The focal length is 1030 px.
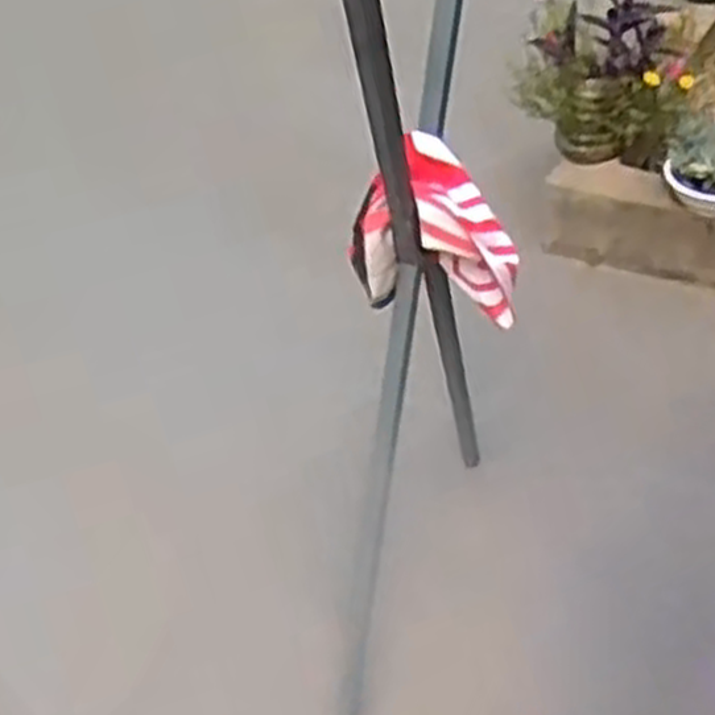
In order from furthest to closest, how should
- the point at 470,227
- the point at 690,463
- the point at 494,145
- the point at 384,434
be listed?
the point at 494,145
the point at 690,463
the point at 384,434
the point at 470,227

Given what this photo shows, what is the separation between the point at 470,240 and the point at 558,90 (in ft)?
4.519

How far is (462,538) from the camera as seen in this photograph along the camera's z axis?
2099mm

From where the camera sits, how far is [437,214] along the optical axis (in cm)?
124.1

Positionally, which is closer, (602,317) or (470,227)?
(470,227)

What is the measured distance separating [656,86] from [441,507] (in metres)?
1.055

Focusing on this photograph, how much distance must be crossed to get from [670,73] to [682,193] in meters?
0.285

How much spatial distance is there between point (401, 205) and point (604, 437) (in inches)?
39.50

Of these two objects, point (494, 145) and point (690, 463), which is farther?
point (494, 145)

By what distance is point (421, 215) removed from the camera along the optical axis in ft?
4.087

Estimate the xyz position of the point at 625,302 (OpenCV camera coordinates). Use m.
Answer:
(0.562, -0.109, 2.177)

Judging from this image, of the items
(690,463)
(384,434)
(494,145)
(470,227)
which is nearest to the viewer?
(470,227)

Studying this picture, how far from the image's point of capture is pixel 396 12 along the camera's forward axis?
9.088 ft

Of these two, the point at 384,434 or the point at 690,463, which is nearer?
the point at 384,434

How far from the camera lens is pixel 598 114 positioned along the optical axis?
2476mm

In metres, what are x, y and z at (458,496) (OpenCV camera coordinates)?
(0.208, 0.286, 2.085)

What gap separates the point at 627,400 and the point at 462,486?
14.65 inches

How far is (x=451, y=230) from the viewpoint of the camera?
1239 millimetres

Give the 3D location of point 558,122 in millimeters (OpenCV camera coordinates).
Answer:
(484, -550, 2565)

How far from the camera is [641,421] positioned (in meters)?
2.054

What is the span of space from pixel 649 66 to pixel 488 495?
108.4 centimetres

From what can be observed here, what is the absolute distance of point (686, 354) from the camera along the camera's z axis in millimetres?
2058

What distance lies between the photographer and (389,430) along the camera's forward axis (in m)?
1.422
